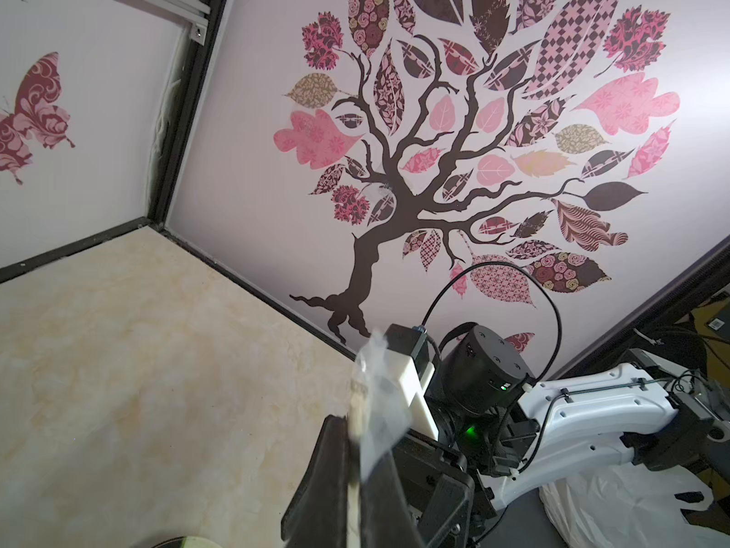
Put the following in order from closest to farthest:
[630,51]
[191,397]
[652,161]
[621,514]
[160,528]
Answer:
[160,528]
[191,397]
[630,51]
[652,161]
[621,514]

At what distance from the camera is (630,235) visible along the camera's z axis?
0.632 metres

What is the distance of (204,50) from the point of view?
57.7cm

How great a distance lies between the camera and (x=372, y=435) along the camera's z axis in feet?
0.268

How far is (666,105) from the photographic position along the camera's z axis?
1.762 feet

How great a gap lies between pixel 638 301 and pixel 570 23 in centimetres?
53.0

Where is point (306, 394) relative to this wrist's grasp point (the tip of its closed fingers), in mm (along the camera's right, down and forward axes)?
(-111, 171, 502)

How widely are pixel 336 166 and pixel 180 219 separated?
435mm

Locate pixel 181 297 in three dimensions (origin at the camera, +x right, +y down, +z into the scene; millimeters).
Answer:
(-366, 44, 590)

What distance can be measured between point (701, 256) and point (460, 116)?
53.2 centimetres

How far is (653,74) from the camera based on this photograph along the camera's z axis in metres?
0.524

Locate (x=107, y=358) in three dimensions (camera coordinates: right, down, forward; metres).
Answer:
(-0.385, 0.118, 0.440)

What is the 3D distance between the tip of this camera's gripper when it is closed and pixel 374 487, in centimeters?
2.9

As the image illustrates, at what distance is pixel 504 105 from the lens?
0.577m

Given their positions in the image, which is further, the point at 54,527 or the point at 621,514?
the point at 621,514

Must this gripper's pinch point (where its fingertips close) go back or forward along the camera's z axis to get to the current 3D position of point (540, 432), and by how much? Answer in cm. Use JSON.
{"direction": "forward", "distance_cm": 23.0}

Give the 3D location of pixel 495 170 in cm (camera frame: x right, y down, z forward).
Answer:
(25.9, -19.6, 62.3)

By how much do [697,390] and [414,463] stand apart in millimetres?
371

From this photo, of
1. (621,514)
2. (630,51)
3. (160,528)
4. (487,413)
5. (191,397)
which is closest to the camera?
(487,413)

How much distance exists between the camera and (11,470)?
311 mm

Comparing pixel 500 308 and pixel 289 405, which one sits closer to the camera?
pixel 289 405

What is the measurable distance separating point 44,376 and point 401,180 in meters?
0.648

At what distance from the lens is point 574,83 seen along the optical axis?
547mm

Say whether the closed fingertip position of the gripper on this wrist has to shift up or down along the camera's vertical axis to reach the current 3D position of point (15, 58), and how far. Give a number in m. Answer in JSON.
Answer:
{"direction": "up", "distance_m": 0.302}

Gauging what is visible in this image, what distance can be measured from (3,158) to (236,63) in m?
0.410

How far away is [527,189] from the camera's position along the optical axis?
2.061 feet
